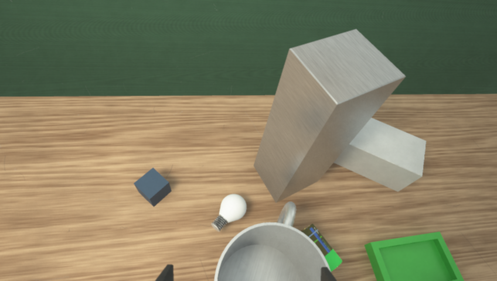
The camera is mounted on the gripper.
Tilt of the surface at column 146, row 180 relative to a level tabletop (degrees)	0 deg
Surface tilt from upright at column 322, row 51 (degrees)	90 deg
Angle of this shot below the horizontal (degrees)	58 deg
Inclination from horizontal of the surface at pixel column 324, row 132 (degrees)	90 deg
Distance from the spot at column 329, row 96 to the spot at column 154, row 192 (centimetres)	22 cm
